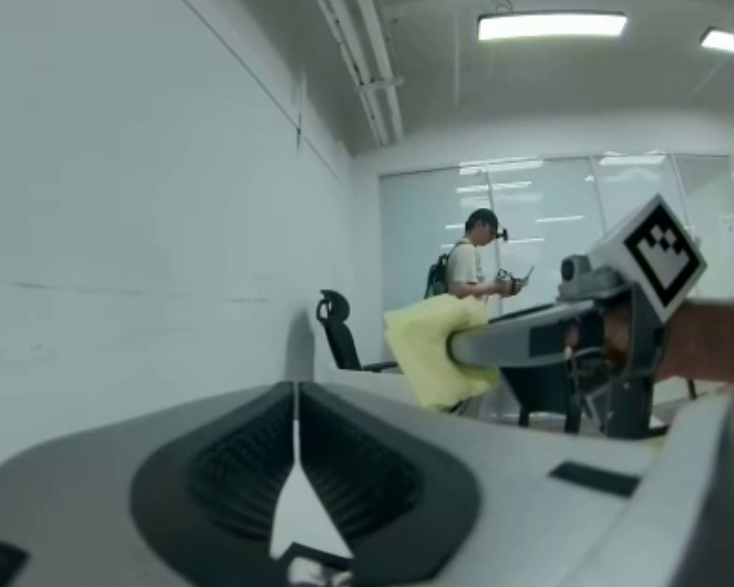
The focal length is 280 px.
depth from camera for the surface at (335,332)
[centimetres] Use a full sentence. Looking through the camera, the surface at (335,332) is about 147.5 centimetres away.
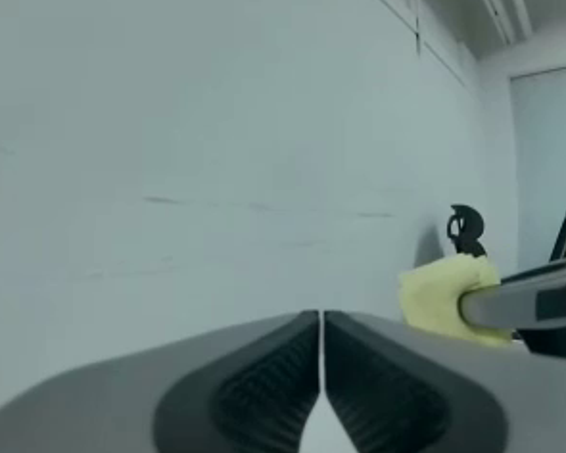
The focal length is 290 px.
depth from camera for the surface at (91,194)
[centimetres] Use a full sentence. Looking through the camera, the surface at (91,194) is about 56.7 centimetres away.
